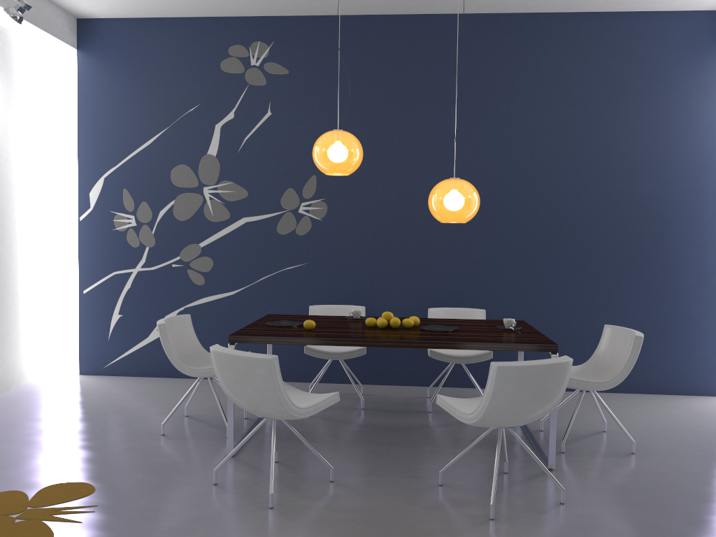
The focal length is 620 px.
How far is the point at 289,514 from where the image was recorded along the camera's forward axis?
3.15 metres

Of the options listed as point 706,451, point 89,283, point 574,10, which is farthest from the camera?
point 89,283

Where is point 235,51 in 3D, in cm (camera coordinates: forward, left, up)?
(592, 117, 207)

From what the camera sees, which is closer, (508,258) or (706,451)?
(706,451)

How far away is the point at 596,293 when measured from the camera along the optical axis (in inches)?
227

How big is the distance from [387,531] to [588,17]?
4.86 m

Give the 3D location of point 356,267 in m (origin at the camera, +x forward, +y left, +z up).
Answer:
(5.93, 0.02, 0.01)

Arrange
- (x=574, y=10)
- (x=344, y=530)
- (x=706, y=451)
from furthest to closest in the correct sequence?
(x=574, y=10) → (x=706, y=451) → (x=344, y=530)

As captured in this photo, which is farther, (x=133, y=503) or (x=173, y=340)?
(x=173, y=340)

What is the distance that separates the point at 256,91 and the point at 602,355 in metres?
3.86

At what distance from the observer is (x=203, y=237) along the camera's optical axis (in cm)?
603

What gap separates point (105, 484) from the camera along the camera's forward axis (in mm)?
3504

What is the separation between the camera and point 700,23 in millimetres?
5575

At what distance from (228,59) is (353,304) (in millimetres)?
2626

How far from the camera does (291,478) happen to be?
143 inches

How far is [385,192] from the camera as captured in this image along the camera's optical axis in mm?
5872

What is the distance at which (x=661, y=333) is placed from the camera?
5733mm

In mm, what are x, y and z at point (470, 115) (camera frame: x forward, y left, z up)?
(5775, -1045, 1423)

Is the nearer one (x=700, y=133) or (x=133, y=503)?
(x=133, y=503)

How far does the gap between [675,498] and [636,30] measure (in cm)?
415

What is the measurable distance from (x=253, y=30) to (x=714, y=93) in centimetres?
428

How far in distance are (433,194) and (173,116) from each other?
10.0 feet

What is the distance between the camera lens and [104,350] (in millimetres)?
6166
